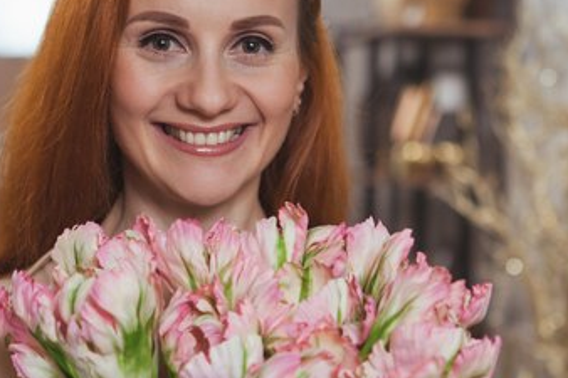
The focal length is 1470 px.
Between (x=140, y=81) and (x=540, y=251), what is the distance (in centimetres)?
269

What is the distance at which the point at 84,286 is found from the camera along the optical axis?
91 centimetres

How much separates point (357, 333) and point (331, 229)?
11cm

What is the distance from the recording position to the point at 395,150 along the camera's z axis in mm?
5061

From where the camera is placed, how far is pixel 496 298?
14.9ft

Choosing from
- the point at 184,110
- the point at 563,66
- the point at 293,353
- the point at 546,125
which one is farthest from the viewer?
the point at 563,66

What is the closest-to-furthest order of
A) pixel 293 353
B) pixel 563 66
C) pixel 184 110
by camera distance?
pixel 293 353, pixel 184 110, pixel 563 66

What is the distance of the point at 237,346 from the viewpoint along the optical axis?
89 cm

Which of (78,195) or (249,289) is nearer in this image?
(249,289)

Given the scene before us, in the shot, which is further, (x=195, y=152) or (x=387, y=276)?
(x=195, y=152)

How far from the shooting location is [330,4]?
6.26 metres

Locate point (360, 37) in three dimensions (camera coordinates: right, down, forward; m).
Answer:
(0.28, -0.55, 5.31)

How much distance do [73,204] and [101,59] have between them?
6.8 inches

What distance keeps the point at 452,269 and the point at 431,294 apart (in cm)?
425

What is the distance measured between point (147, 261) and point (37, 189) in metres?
0.41

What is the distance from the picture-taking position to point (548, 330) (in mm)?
3631

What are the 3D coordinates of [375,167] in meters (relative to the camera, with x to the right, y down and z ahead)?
(0.33, -0.08, 5.27)

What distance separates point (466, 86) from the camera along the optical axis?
200 inches

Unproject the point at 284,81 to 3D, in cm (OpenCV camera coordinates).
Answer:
(0, -9, 125)

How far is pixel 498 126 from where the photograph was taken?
4830 mm

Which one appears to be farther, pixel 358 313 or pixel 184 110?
pixel 184 110

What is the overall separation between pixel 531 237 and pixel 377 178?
4.49 ft

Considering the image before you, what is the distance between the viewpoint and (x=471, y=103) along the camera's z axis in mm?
5137
